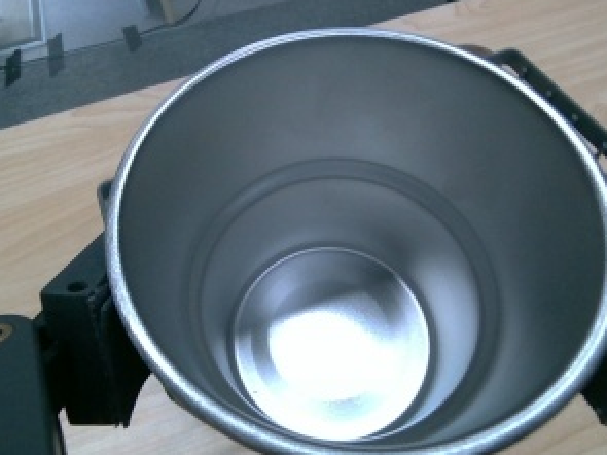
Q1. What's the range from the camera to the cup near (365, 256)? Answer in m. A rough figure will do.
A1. Looks like 0.13 m.

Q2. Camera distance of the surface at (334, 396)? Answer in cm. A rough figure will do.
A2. About 11 cm from the camera.

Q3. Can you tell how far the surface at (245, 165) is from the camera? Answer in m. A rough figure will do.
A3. That's 0.09 m.

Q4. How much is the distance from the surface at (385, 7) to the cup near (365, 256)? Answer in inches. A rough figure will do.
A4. Roughly 61 in.

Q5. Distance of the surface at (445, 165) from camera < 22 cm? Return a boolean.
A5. True

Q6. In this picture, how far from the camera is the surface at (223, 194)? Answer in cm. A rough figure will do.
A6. The depth is 9 cm.

